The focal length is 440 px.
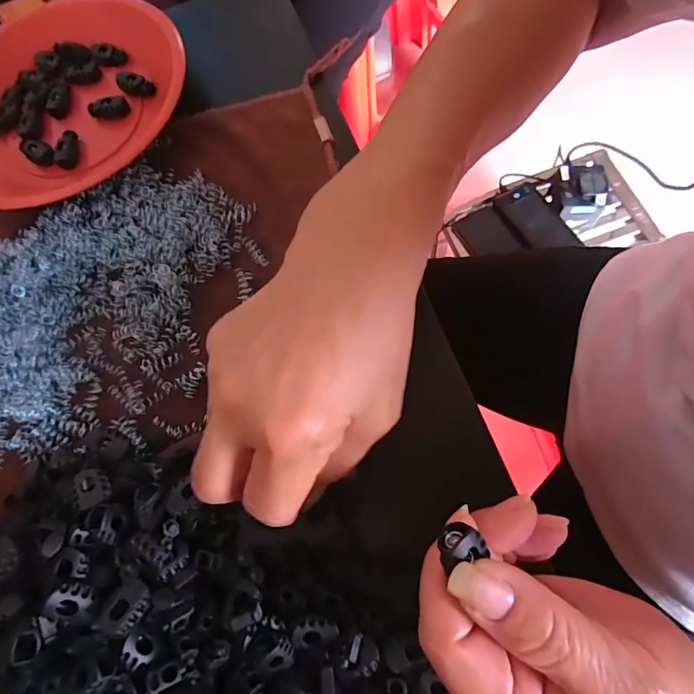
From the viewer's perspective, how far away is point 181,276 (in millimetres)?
271

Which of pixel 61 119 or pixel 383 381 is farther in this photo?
pixel 61 119

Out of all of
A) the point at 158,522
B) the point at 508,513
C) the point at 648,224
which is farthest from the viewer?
the point at 648,224

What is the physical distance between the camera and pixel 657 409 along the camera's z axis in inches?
11.30

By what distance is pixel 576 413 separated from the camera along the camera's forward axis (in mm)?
362

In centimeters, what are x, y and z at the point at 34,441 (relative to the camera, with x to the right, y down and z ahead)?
(-17.7, 5.4, 25.0)

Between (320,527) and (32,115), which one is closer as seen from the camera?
(320,527)

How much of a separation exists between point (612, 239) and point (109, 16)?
0.718 m

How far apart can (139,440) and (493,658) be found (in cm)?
19.8

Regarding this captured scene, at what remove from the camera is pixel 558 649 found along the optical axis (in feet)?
0.435

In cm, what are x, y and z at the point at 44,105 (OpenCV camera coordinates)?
(-22.8, -18.2, 33.2)

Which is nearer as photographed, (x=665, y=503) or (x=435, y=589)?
(x=435, y=589)

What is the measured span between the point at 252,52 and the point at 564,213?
547 millimetres

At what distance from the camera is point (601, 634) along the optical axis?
137 mm

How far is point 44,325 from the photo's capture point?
0.884 feet

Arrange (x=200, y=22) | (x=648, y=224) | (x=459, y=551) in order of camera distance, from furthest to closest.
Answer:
(x=648, y=224) → (x=200, y=22) → (x=459, y=551)

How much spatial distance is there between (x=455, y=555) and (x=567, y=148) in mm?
820

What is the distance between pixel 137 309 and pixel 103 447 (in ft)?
0.277

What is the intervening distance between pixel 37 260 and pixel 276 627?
25.7cm

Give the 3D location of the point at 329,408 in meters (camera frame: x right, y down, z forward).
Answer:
(-0.006, 0.021, 0.152)

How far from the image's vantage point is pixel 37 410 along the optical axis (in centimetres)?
25.5

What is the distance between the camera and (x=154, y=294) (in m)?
0.269

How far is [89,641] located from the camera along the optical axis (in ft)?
0.611
